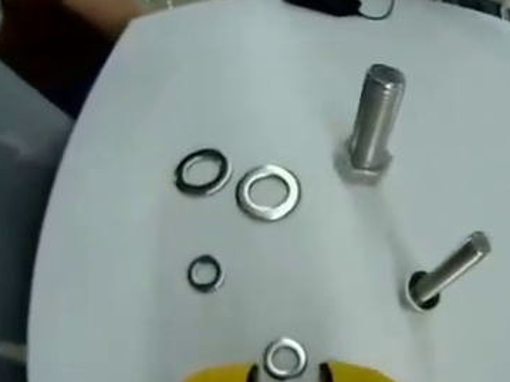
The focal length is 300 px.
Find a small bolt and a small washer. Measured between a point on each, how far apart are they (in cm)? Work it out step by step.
Small bolt: at (446, 270), depth ~ 10.1 cm
Small washer: at (286, 359), depth ~ 12.7 cm
Offset across the image ~ 7.4 cm
Depth offset = 12.7 - 10.1 = 2.6 cm
Total distance = sqrt(offset across the image**2 + depth offset**2) = sqrt(7.4**2 + 2.6**2) = 7.8 cm
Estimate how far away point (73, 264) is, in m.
0.152
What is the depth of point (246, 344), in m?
0.131
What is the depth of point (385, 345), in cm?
12.7
